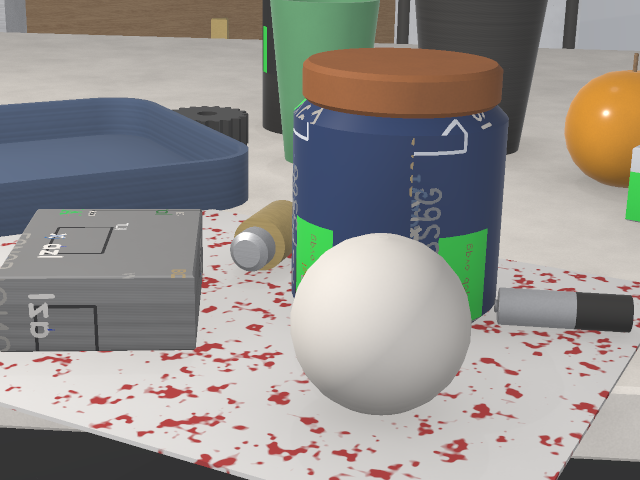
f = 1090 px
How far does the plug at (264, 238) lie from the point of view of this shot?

Approximately 45.7 cm.

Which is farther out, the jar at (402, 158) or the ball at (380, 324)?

The jar.

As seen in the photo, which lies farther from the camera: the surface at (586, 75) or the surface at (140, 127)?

The surface at (586, 75).

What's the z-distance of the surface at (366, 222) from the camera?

Approximately 38.6 cm.

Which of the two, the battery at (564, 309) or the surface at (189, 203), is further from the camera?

The surface at (189, 203).

